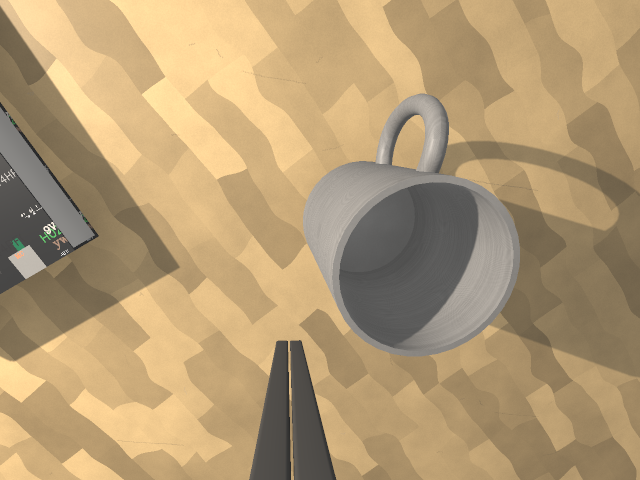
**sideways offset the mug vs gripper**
0.089 m to the right

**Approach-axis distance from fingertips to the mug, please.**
0.131 m

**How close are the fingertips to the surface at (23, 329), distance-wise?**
0.239 m

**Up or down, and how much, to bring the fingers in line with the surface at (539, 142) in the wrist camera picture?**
0.043 m up

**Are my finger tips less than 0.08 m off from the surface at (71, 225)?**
Nope

